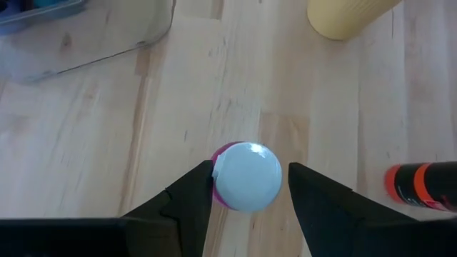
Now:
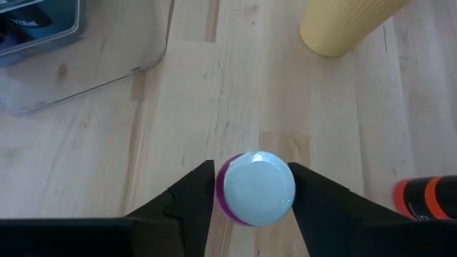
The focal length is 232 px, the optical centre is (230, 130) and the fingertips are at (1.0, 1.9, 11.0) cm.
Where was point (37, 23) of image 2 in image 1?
out of view
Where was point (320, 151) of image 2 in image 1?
[319, 134]
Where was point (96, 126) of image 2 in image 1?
[100, 99]
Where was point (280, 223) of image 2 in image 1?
[273, 204]
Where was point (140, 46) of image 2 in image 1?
[145, 20]
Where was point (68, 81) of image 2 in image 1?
[72, 51]
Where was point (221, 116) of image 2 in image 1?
[224, 94]
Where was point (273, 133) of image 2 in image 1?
[273, 114]
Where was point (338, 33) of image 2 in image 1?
[345, 17]
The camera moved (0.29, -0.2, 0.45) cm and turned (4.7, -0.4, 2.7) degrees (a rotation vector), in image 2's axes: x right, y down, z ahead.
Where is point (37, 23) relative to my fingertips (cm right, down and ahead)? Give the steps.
Match in image 1: out of view, so can't triangulate
Depth by eye ≈ 17.9 cm
Right of the camera ≈ -15.1 cm
Down from the camera ≈ -8.4 cm
From the fingertips = (right, down, depth) − fingertips = (-15.1, -8.4, 17.9) − (1.0, 1.9, 11.0) = (-16.1, -10.3, 6.9) cm
If I closed now, would that point be between the fingertips? no
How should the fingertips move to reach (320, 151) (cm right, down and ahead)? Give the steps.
Match in image 1: (319, 134)
Lens distortion: small
Without the rotation = (319, 134) rotated by (-4.7, 0.4, -2.7) degrees = (322, 149)
Parallax in x = 322 − 320 = 2 px, too small to triangulate
Depth by eye ≈ 19.2 cm
Right of the camera = (x − centre x) × depth ÷ focal length = (320 − 230) × 19.2 ÷ 232 = 7.4 cm
Down from the camera = (y − centre y) × depth ÷ focal length = (151 − 130) × 19.2 ÷ 232 = 1.7 cm
From the fingertips = (right, down, depth) − fingertips = (7.4, 1.7, 19.2) − (1.0, 1.9, 11.0) = (6.4, -0.2, 8.2) cm
If I closed now, would that point be between the fingertips? no
